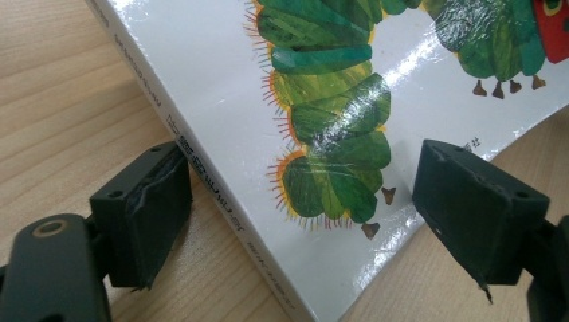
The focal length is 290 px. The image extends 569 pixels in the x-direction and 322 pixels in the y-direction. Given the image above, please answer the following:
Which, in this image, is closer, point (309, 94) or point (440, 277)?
point (309, 94)

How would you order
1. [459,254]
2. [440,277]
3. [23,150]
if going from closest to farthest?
[459,254], [23,150], [440,277]

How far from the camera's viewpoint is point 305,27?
8.6cm

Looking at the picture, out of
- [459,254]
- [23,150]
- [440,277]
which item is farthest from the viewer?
[440,277]

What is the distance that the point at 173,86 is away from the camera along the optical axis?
72 millimetres

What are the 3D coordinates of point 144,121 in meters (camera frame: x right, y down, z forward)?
(-0.054, -0.015, 0.111)

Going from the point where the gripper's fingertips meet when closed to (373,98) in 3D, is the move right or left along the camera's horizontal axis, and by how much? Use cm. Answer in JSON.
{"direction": "right", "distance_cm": 2.4}

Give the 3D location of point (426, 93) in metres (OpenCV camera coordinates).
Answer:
(0.050, -0.024, 0.102)

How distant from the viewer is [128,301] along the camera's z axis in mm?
82

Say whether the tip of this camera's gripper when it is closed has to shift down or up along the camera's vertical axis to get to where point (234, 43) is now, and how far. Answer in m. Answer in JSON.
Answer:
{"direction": "up", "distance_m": 0.027}

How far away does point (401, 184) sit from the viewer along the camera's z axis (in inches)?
3.69

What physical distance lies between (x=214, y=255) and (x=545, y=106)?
157 millimetres

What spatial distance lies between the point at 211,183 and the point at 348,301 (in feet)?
0.16

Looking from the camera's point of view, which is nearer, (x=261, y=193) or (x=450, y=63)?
(x=261, y=193)

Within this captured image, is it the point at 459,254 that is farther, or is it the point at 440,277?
the point at 440,277

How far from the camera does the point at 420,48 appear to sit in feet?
0.34

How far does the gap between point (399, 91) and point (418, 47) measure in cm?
2.0

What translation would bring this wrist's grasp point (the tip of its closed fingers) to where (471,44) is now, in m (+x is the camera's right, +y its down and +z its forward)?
(0.070, -0.042, 0.008)

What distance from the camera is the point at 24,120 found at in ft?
0.32

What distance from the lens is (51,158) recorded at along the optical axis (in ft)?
0.31

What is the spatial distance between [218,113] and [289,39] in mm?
30

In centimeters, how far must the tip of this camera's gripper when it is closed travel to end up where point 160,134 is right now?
5.2

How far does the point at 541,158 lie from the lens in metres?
0.18

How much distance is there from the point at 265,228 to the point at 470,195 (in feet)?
0.17

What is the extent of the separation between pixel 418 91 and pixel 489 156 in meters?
0.04

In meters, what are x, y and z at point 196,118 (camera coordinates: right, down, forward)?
(-0.022, -0.011, 0.074)

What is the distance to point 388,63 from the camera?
97mm
